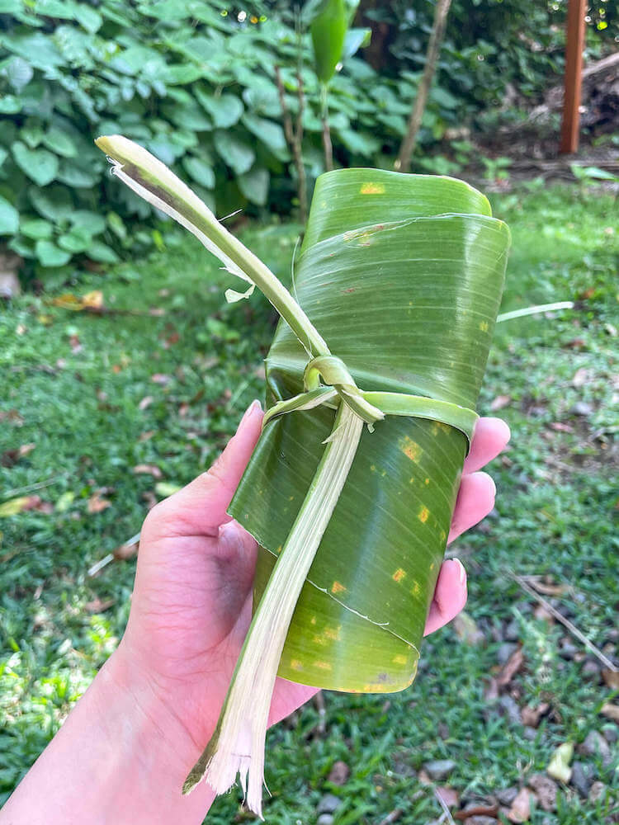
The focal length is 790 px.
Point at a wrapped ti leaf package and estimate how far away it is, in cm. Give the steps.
Location: (320, 444)
Edge pixels: (256, 810), (385, 172)
Size in pixels = √((385 − 256)² + (810 − 172)²) = 651 px
True size ≈ 24.7 cm
Distance from the camera = focal length × true size / size in pixels = 790 × 24.7 / 651 = 30.0 cm
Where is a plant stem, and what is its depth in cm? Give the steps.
Location: (272, 630)
Edge pixels: (219, 792), (348, 409)
Size in pixels = √((348 − 219)² + (792 − 409)²) = 404 px
True size ≈ 13.5 cm
Distance from the camera = focal length × true size / size in pixels = 790 × 13.5 / 404 = 26.4 cm
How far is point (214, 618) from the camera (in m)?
0.373
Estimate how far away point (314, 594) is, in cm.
28.4
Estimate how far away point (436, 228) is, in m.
0.311
